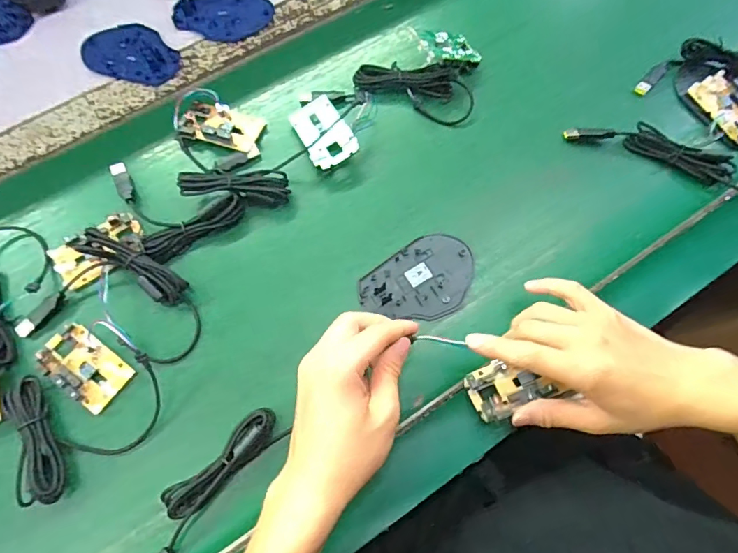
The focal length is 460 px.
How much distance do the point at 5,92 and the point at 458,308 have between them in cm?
53.0

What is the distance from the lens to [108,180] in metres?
0.467

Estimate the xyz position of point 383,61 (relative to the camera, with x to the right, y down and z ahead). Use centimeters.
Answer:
(1.7, -23.8, 51.5)

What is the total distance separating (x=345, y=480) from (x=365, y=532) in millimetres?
93

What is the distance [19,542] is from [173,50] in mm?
485

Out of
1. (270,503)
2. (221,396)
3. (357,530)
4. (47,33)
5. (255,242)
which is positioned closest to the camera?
(270,503)

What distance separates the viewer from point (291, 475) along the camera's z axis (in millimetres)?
304

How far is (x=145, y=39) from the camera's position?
533 millimetres

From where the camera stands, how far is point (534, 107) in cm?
50.5

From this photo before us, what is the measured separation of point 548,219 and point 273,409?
309mm

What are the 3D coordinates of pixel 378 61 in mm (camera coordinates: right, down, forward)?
(11, -239, 517)

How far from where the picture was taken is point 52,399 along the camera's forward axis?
39.9 cm

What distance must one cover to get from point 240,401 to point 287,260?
0.437 feet

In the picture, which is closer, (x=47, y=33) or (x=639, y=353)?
(x=639, y=353)

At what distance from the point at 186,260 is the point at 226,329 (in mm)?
78

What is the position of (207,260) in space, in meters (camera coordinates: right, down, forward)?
(-0.149, -0.015, 0.436)

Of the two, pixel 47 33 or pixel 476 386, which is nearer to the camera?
pixel 476 386

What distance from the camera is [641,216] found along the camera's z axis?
0.448 meters

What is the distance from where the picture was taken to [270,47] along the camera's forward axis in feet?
1.728

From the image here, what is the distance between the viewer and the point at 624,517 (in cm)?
30.6

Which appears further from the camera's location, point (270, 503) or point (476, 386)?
point (476, 386)

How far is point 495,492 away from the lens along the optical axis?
42.4 cm

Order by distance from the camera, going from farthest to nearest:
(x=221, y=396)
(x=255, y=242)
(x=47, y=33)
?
(x=47, y=33) > (x=255, y=242) > (x=221, y=396)
